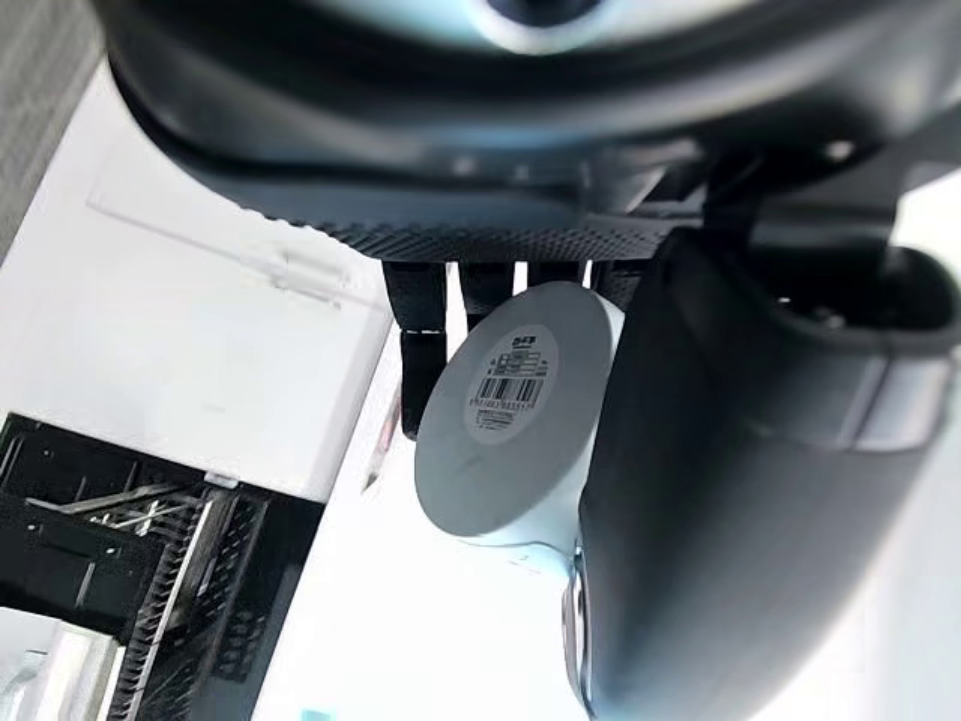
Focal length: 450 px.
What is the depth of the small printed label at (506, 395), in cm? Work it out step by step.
Real size ≈ 3.3 cm
Opposite edges: (481, 442), (544, 326)
Size in the image = sqrt((544 - 481)^2 + (442 - 326)^2) = 132 px
Distance from the camera = focal length * real size / size in the image = 450 * 3.3 / 132 = 11.2 cm
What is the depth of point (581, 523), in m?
0.077
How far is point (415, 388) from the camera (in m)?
0.154
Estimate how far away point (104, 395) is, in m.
0.792
